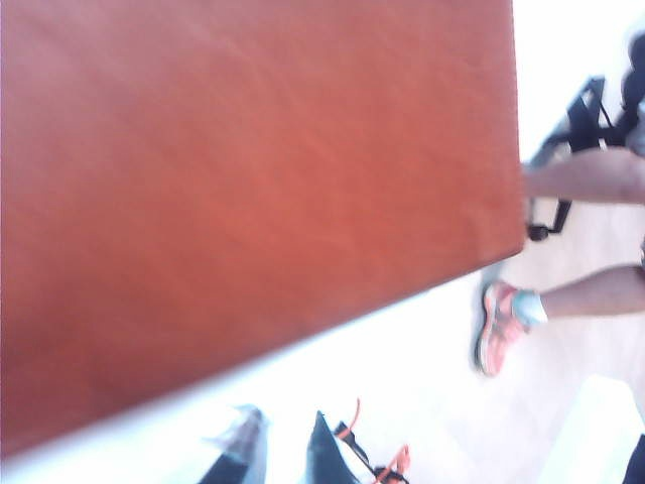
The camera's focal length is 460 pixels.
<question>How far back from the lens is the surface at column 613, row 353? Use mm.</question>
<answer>Maybe 2038 millimetres.</answer>
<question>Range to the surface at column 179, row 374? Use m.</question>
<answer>0.116 metres, roughly.</answer>
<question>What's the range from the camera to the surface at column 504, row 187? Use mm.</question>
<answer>Depth: 194 millimetres.</answer>
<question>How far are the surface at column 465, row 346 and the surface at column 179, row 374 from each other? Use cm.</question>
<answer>Roughly 137.0 centimetres in a straight line.</answer>
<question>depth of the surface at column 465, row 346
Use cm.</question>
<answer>Looks like 138.3 centimetres.</answer>
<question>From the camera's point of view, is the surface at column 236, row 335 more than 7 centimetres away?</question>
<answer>Yes</answer>
